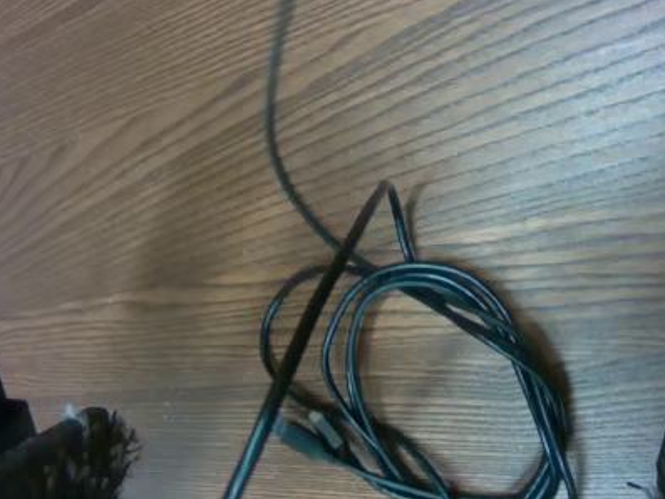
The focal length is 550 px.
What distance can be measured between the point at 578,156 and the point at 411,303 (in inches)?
4.61

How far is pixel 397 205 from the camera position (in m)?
0.29

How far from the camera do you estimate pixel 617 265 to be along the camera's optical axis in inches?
9.48

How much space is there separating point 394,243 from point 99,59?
0.842 ft

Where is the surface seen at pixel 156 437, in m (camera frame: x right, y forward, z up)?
(-0.129, 0.423, -0.140)

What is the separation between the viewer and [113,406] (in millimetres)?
444

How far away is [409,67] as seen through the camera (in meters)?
0.28

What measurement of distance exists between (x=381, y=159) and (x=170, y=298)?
189 millimetres

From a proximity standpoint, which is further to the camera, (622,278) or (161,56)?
(161,56)

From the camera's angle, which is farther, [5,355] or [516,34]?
[5,355]

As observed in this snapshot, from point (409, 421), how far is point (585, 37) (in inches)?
8.71

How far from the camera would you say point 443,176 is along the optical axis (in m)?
0.28

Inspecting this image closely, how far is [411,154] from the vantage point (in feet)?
0.94

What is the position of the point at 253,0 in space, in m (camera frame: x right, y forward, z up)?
(-0.046, 0.327, 0.148)

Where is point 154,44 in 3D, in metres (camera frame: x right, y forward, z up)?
(-0.116, 0.373, 0.136)

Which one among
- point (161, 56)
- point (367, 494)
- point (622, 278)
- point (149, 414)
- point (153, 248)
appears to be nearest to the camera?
point (622, 278)

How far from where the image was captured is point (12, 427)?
0.18 metres

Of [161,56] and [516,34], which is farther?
[161,56]

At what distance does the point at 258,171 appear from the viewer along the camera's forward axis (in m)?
0.34

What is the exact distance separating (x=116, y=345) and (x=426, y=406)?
250 millimetres

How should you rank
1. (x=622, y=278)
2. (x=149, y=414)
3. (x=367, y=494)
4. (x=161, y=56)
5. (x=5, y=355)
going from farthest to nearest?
(x=5, y=355)
(x=149, y=414)
(x=161, y=56)
(x=367, y=494)
(x=622, y=278)

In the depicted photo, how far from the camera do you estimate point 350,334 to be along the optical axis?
317 mm

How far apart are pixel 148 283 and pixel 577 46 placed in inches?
12.51
